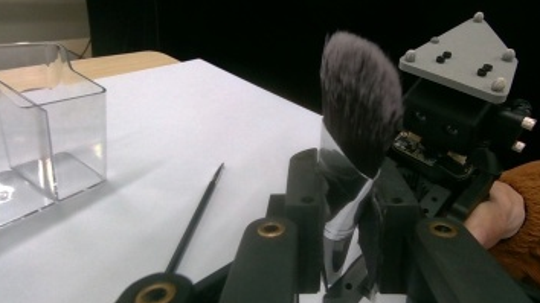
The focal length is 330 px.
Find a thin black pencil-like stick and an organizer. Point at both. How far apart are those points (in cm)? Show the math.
Thin black pencil-like stick: pixel (174, 261), depth ≈ 23.6 cm
Organizer: pixel (38, 168), depth ≈ 22.2 cm
Difference in the image plane ≈ 10.9 cm
Depth difference = 23.6 - 22.2 = 1.4 cm
Total distance = √(difference in the image plane² + depth difference²) = √(10.9² + 1.4²) = 11.0 cm
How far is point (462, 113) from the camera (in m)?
0.18
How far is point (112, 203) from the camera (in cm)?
26.5
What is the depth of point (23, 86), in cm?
23.8
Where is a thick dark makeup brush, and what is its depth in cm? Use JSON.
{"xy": [345, 130], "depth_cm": 7.5}
